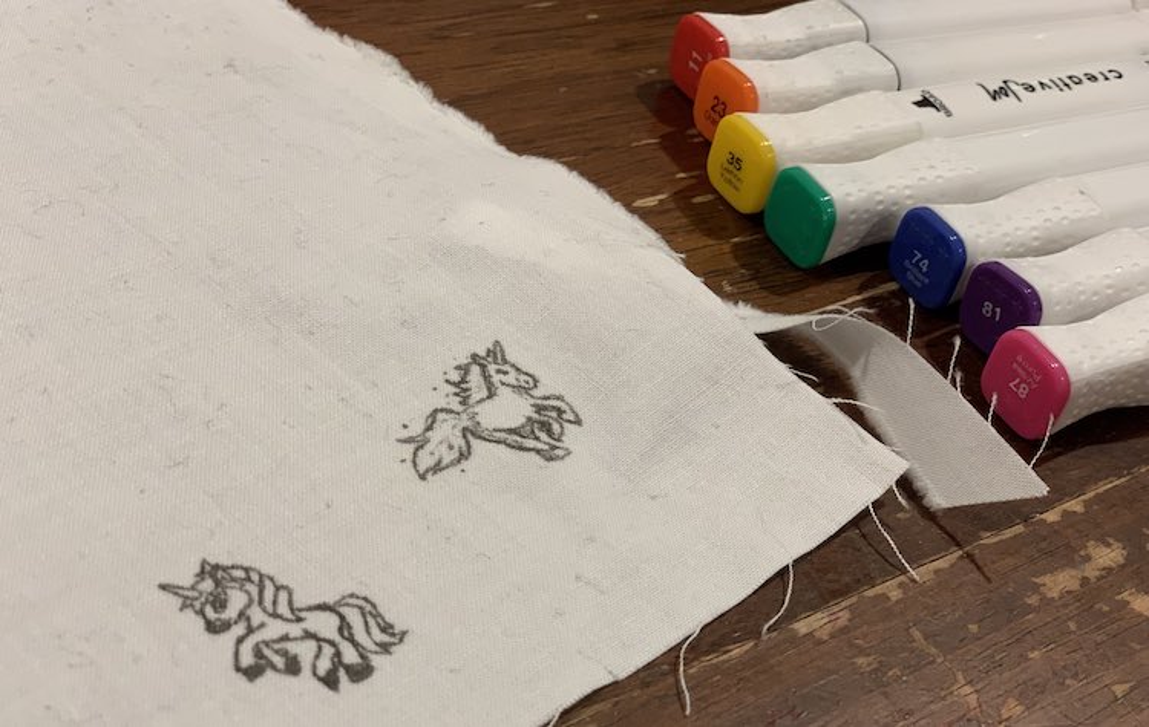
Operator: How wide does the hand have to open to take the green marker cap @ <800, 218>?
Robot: 0.5 in
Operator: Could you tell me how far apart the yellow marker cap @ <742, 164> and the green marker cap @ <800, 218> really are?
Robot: 0.7 in
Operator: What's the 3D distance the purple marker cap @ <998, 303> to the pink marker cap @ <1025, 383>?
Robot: 0.7 in
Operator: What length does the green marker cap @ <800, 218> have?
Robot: 0.8 in
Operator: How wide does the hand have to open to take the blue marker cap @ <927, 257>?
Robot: 0.6 in
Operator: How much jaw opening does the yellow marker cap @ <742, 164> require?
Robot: 0.5 in
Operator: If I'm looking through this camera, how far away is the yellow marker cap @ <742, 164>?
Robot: 13.0 in
